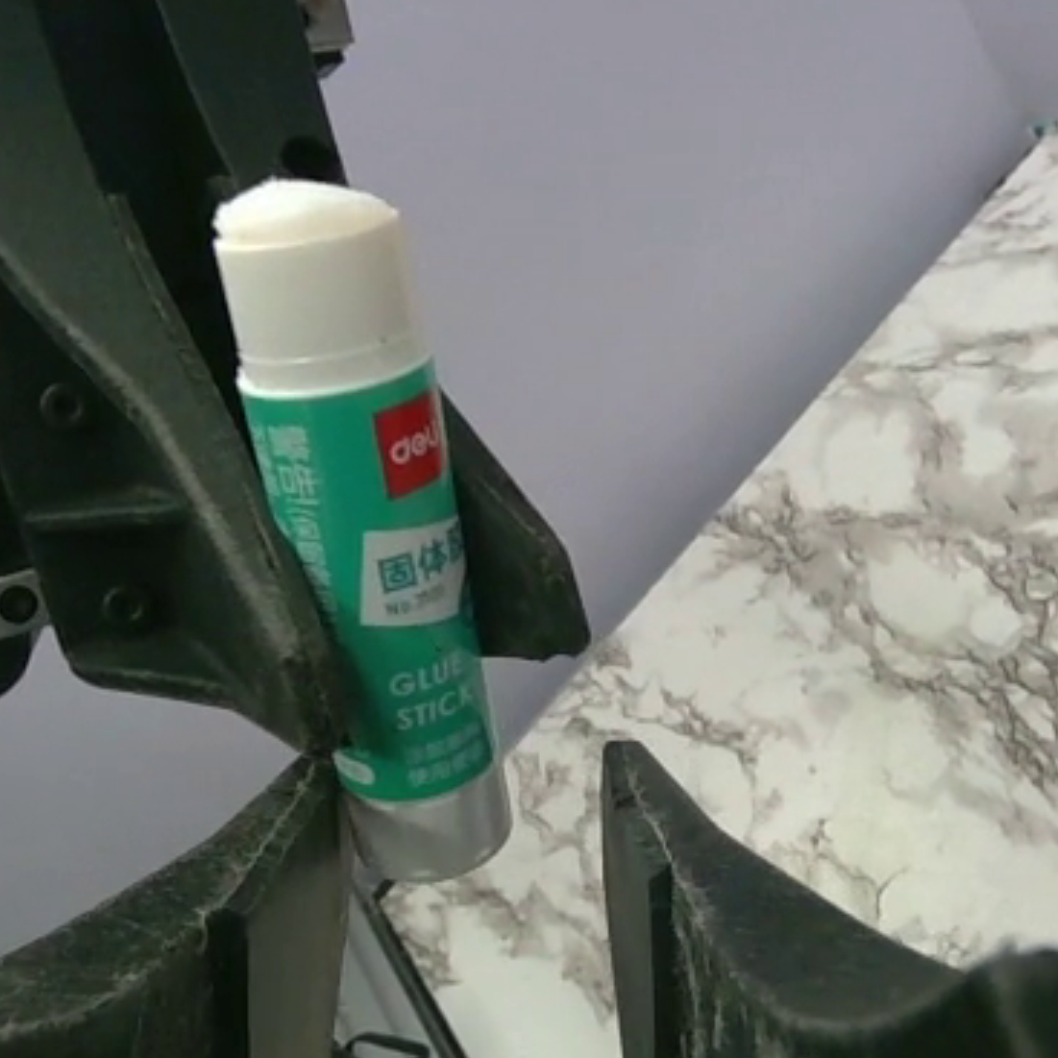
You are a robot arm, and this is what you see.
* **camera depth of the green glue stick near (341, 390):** 0.10m.
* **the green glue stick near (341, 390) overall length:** 0.08m.
